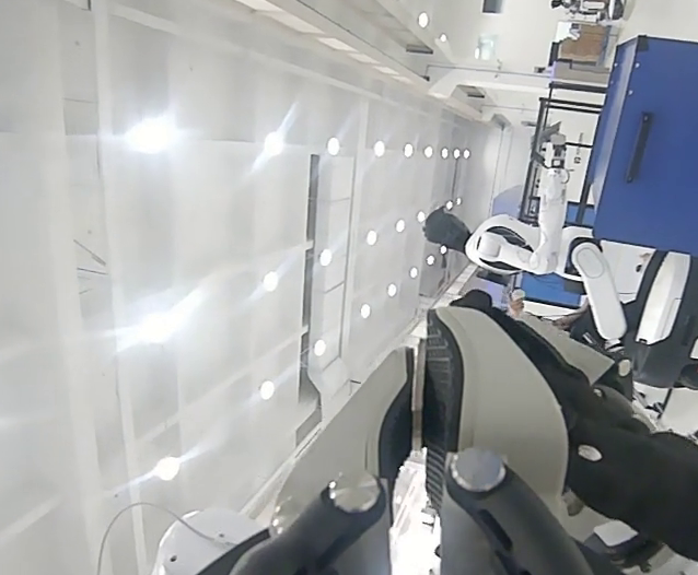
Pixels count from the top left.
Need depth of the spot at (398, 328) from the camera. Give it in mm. ~6849 millimeters
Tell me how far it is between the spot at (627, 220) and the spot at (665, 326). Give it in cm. ~102 centimeters
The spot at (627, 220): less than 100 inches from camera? yes
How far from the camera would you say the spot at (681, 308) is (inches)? ~70 inches
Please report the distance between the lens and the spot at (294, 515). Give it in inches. ~3 inches
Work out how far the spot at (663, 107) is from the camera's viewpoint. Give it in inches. ~37 inches
